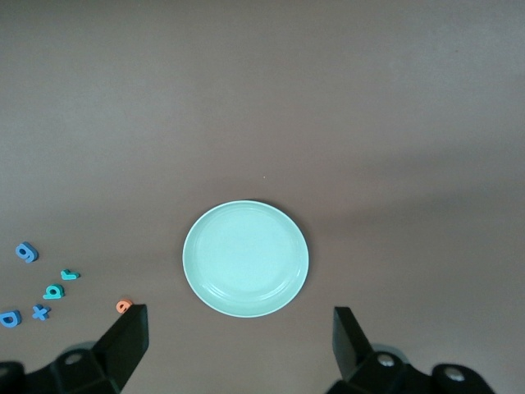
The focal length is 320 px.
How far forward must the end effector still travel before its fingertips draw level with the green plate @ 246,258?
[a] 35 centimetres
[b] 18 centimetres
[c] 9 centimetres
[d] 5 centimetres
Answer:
a
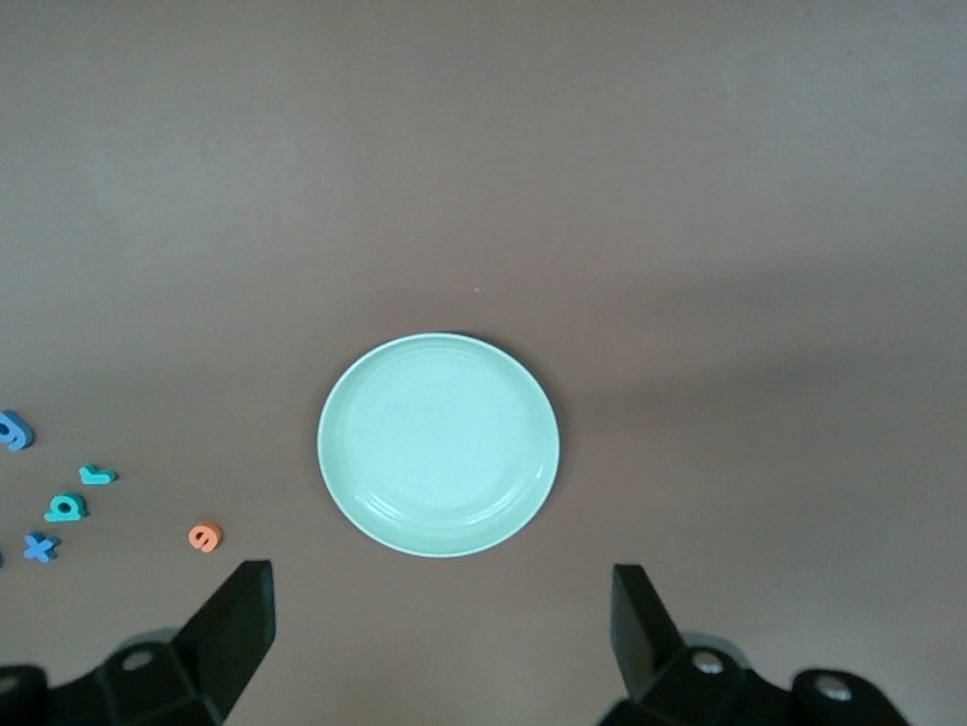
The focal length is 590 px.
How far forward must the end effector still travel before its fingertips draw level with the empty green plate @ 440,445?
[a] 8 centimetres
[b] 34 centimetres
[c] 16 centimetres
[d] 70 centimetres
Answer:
b
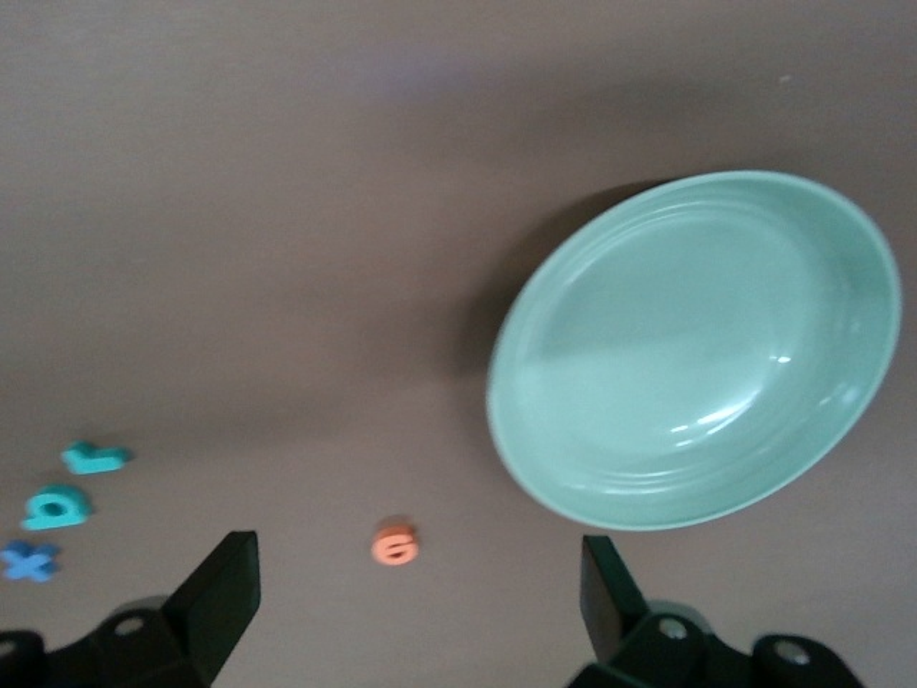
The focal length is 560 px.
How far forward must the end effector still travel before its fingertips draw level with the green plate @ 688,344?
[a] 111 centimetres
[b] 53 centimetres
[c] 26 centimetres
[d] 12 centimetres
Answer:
d
